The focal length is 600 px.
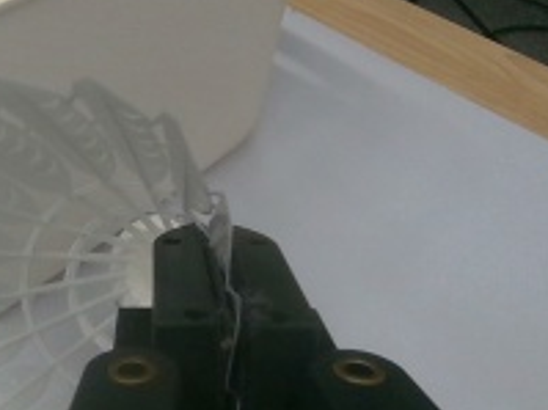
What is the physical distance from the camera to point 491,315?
28.8 cm

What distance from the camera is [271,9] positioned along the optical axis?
0.851 feet

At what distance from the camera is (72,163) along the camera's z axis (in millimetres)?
158

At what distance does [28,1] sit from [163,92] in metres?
0.08

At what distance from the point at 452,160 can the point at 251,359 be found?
29.0 cm

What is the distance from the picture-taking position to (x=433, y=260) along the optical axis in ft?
0.99

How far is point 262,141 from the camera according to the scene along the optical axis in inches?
13.27

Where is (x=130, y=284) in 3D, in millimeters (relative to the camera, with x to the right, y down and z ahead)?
(-39, 22, 157)

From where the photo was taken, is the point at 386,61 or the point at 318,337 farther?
the point at 386,61

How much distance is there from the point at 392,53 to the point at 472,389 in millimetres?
253

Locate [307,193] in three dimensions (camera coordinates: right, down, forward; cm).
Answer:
(1.5, -0.5, 31.7)

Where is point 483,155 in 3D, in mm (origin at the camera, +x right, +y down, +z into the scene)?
(110, -26, 354)

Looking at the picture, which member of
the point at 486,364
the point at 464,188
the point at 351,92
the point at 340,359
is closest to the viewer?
the point at 340,359

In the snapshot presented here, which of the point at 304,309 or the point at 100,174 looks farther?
the point at 100,174

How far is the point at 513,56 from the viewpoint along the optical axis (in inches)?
17.93

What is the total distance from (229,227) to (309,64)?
28.0cm

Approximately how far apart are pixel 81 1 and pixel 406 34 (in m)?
0.33

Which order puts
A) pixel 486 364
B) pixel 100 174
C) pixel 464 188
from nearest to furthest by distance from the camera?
pixel 100 174 < pixel 486 364 < pixel 464 188

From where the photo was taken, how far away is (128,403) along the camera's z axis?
64 millimetres

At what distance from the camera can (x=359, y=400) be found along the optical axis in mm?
69

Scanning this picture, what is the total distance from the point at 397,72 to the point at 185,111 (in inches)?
7.16

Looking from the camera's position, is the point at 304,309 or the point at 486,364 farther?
the point at 486,364

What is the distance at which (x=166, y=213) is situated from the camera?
0.16m
